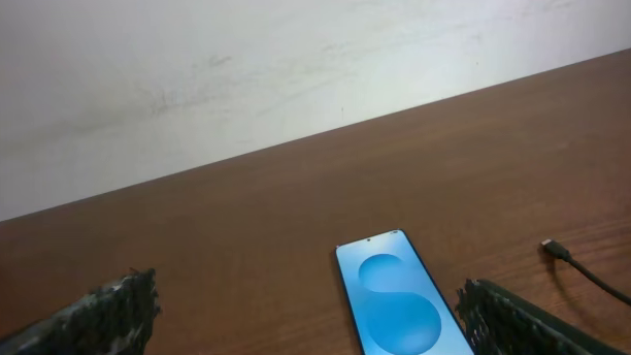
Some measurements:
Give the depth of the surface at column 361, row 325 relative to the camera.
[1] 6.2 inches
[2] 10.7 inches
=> 2
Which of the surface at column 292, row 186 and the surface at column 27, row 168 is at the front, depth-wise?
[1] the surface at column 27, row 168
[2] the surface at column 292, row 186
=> 2
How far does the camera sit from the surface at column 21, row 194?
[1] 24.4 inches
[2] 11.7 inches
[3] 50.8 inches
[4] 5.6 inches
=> 1
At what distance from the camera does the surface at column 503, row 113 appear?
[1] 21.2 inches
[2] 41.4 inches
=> 1
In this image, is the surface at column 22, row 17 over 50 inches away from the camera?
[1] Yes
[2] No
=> 2
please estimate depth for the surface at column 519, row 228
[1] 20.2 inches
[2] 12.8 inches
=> 2
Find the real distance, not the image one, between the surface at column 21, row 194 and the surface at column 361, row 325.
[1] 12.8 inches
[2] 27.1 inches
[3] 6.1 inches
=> 2
